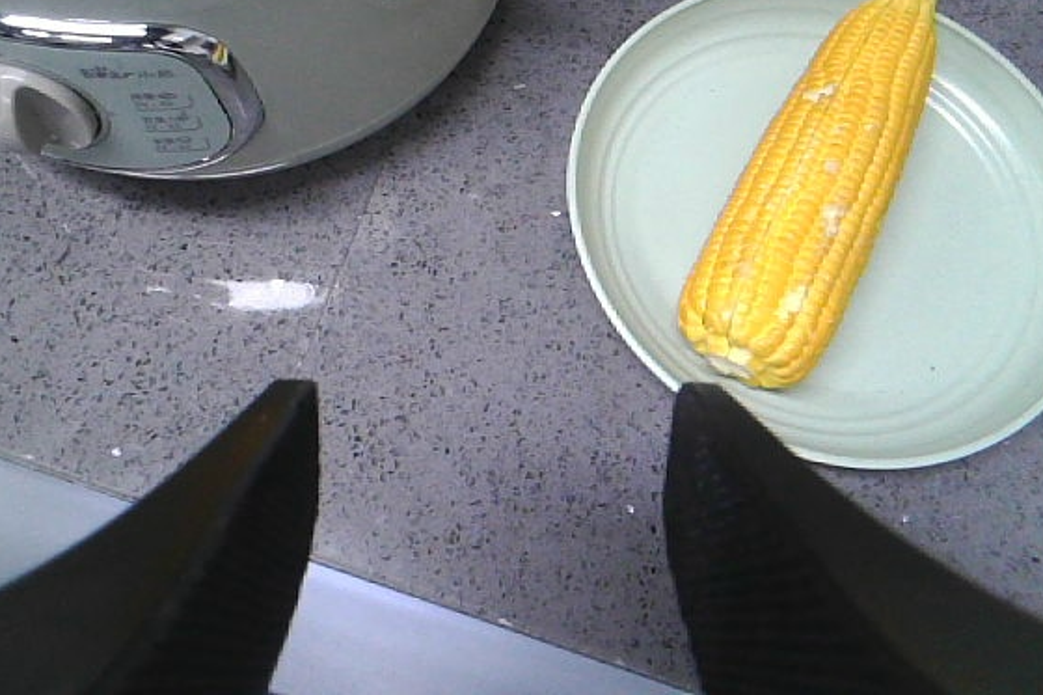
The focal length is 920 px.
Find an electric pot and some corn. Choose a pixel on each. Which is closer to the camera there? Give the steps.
Electric pot: pixel (192, 41), depth ≈ 26.6 cm
Corn: pixel (781, 265), depth ≈ 30.9 cm
Depths: 26.6 < 30.9
Answer: electric pot
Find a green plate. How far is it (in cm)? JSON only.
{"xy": [967, 330], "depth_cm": 34.4}
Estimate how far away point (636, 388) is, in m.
0.342
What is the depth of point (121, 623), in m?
0.066
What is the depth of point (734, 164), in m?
0.373
